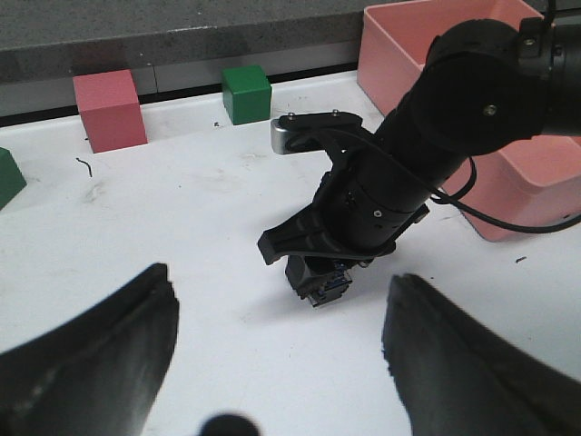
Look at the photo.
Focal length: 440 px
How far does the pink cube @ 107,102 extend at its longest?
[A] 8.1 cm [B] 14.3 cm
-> [A]
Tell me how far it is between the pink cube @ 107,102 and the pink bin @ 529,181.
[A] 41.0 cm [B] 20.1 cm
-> [A]
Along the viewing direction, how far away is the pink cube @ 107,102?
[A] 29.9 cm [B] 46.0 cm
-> [B]
